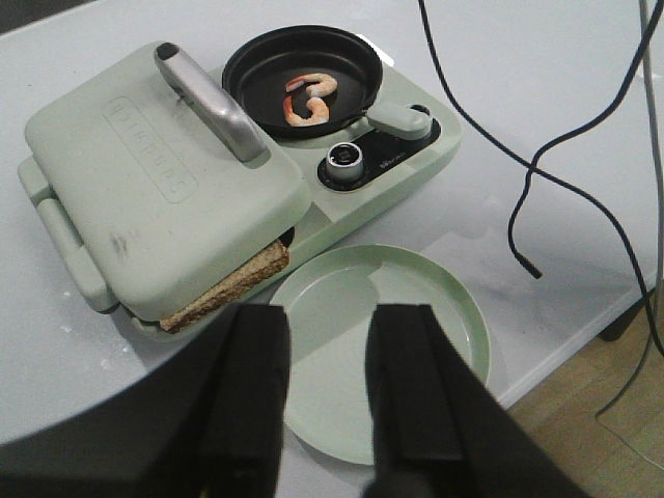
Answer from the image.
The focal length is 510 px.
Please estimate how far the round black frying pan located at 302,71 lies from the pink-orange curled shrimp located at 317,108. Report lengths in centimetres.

Roughly 7.9 centimetres.

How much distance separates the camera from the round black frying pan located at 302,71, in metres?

Roughly 0.568 metres.

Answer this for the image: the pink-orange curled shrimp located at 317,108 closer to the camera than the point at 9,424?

No.

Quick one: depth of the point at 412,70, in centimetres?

Roughly 64.0 centimetres.

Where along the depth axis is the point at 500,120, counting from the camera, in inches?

Roughly 22.7 inches.

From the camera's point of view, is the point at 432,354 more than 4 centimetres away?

Yes.

